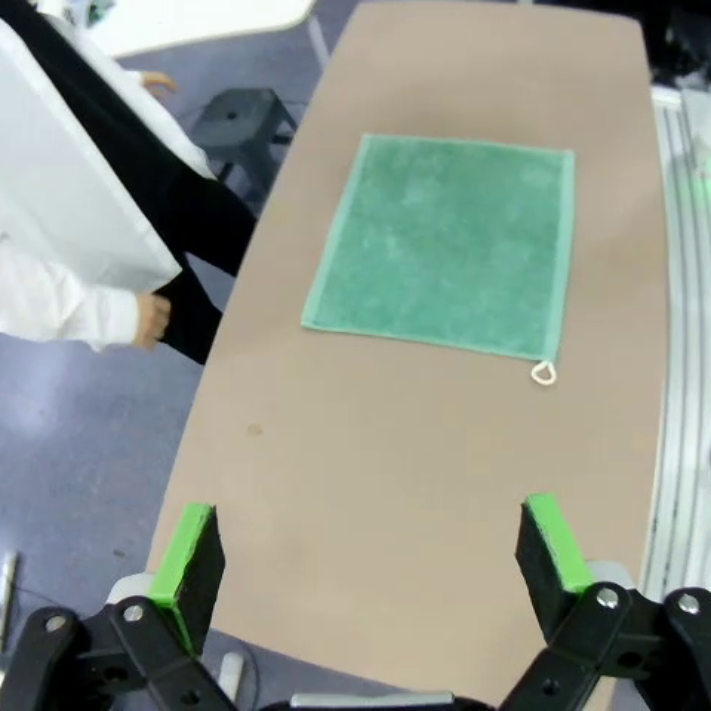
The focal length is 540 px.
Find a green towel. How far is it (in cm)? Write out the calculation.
Location: (449, 245)
Edge pixels: (332, 224), (569, 258)
Size in the image = sqrt((569 - 332)**2 + (258 - 224)**2) = 239 px
Real size ~ 34.0 cm
Distance = focal length * real size / size in the image = 540 * 34.0 / 239 = 76.8 cm
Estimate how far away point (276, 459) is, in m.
0.658
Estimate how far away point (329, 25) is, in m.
2.250
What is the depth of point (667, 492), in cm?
67.7
